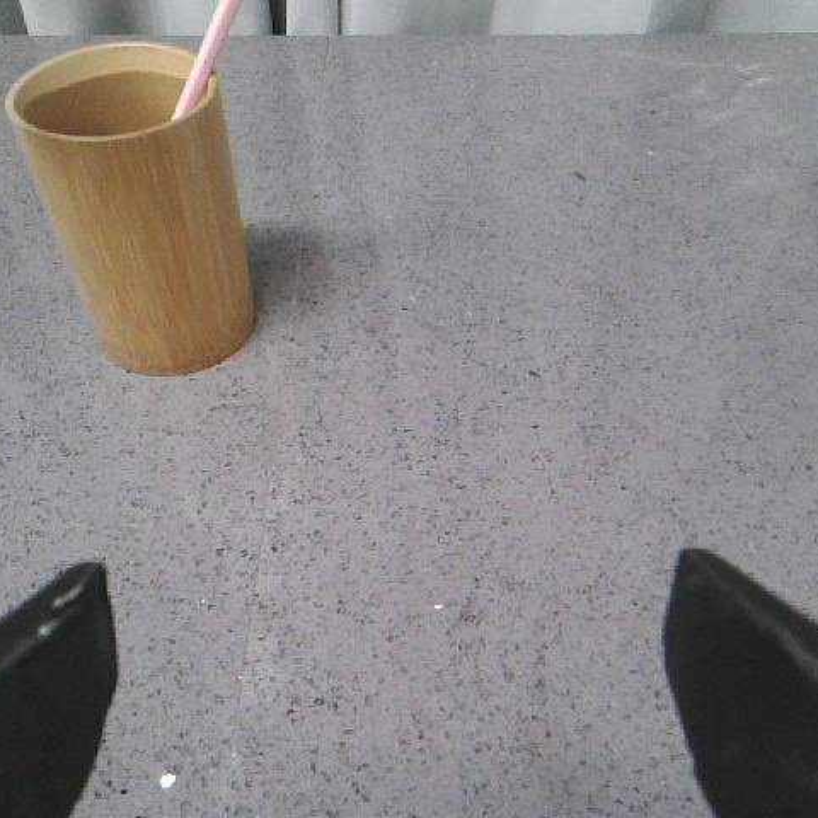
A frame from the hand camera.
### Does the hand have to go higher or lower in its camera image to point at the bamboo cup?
up

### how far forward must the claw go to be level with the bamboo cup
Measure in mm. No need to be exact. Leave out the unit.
237

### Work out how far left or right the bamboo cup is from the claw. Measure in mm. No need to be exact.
left 102

